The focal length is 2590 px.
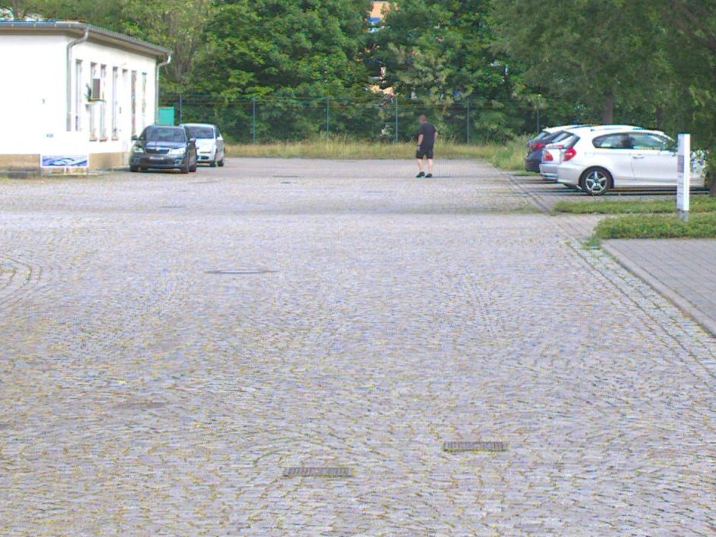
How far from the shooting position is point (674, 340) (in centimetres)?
1923

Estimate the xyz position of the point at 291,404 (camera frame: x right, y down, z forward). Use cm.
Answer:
(-37, 76, 1456)

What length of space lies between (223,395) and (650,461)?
345cm

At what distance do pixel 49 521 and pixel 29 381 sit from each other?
574 centimetres

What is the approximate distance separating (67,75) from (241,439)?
60491 millimetres

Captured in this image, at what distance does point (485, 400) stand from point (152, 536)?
490cm

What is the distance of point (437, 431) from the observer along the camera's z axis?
13.4 m

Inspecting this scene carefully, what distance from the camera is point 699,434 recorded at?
13303mm

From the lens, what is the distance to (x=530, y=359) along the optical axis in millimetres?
17511

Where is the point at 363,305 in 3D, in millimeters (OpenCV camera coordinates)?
(43, 325, 22484)

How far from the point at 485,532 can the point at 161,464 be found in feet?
7.93

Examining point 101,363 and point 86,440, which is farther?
point 101,363

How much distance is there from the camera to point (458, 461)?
40.1 feet

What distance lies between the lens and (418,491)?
11297 millimetres

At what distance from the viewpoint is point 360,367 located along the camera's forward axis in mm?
16874

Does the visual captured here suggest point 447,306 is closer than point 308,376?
No

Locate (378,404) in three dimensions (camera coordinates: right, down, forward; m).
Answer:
(0.11, 0.76, 14.55)

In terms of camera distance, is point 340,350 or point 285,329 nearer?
point 340,350

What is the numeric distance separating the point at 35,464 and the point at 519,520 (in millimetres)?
2605

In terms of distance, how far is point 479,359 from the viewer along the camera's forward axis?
17509 mm

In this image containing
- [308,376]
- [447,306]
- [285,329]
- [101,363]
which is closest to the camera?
[308,376]

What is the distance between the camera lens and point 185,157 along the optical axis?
78.0 metres

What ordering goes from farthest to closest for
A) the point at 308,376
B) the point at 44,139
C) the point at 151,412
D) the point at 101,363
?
the point at 44,139 > the point at 101,363 > the point at 308,376 > the point at 151,412
